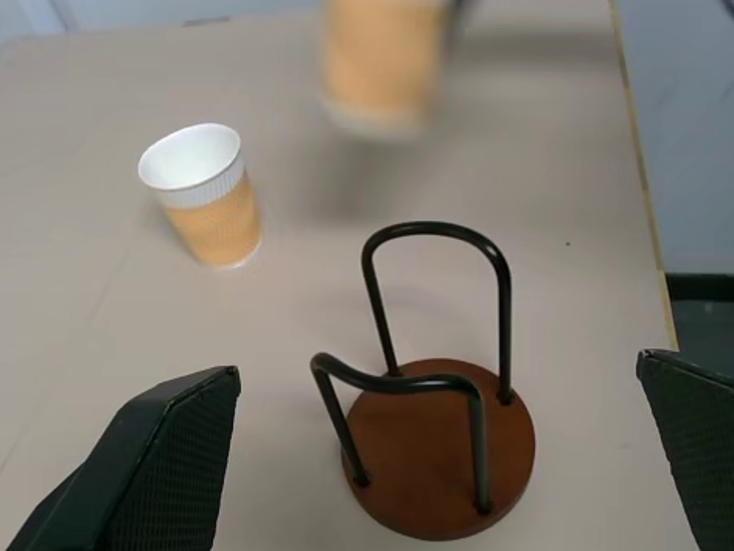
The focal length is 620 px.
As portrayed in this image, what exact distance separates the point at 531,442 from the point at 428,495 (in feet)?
0.189

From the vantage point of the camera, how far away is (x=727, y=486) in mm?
78

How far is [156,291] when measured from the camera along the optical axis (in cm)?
42.9

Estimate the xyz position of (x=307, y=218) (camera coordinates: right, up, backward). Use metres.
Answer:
(-0.044, 0.041, -0.452)

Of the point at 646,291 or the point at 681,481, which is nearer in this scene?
the point at 681,481

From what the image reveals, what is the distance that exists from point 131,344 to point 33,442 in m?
0.082

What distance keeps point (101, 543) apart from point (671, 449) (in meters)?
0.082

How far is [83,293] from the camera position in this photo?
440 millimetres

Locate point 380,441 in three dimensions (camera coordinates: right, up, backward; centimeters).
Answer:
(0.7, -8.6, -31.4)

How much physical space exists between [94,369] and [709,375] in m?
0.382

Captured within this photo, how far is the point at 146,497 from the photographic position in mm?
68

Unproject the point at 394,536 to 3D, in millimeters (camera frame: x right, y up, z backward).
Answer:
(13, -125, -289)

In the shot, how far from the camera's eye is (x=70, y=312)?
1.405ft

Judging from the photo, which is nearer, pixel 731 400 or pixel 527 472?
pixel 731 400

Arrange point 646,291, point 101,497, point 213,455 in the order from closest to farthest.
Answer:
point 101,497, point 213,455, point 646,291

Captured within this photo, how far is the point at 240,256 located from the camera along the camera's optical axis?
433 mm

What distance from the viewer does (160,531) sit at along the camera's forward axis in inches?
2.76

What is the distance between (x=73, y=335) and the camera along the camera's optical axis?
1.354 feet

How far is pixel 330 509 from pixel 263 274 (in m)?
0.177

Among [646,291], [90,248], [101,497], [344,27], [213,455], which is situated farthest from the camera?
[90,248]

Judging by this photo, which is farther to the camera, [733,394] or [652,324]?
[652,324]

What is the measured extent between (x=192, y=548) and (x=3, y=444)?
350mm

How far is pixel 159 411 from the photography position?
77 mm
